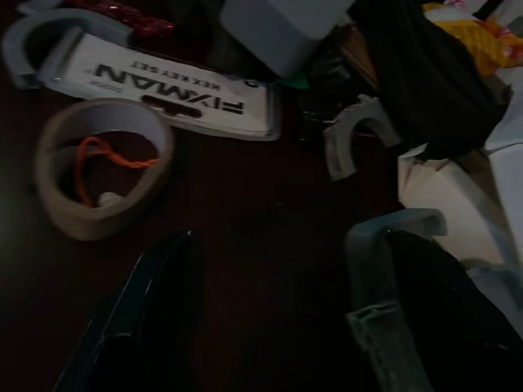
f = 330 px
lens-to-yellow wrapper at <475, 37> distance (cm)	24.4
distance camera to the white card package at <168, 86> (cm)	16.4
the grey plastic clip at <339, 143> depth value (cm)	17.2
